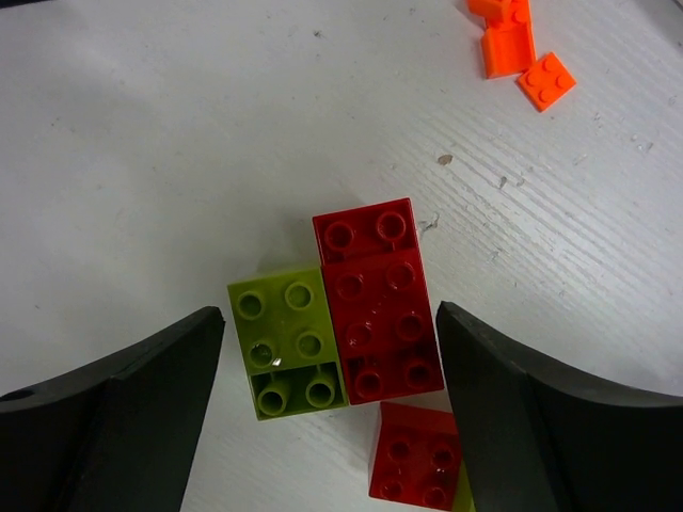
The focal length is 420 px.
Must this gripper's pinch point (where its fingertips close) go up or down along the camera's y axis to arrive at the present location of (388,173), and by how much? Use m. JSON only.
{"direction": "up", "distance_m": 0.053}

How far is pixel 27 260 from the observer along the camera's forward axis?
0.178 meters

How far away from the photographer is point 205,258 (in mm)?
175

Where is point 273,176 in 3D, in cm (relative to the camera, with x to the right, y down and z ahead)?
(-2.8, -3.3, 17.0)

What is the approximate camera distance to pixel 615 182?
16.4 centimetres

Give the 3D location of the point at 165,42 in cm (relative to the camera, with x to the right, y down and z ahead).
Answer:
(-7.1, -8.7, 16.7)

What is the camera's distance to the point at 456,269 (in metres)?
0.170

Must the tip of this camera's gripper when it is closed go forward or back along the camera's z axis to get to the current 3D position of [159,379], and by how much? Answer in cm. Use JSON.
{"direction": "back", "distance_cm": 5.1}

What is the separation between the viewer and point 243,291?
0.135m

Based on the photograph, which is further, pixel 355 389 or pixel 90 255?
pixel 90 255

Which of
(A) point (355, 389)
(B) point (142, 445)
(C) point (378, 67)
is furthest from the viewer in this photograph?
(C) point (378, 67)

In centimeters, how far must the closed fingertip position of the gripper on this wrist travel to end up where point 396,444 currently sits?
5.7

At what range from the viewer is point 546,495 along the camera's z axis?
7.0 cm

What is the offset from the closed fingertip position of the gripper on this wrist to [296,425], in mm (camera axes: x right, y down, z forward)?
(-15, 52, 31)

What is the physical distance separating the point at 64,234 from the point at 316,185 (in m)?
0.109

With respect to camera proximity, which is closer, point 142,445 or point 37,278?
point 142,445

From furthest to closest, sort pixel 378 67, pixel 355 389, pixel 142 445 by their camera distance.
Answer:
pixel 378 67
pixel 355 389
pixel 142 445

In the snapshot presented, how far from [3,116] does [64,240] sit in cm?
5.6

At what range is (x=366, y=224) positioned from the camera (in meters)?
0.133

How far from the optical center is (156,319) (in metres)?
0.178

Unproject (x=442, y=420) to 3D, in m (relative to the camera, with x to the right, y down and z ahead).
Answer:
(0.039, 0.064, 0.166)

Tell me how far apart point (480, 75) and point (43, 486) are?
175mm

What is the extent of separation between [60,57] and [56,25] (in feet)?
0.040

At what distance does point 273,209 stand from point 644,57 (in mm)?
154

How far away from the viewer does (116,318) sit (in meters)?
0.179

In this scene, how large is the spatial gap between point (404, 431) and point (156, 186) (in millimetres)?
139

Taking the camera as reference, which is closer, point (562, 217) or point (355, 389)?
point (355, 389)
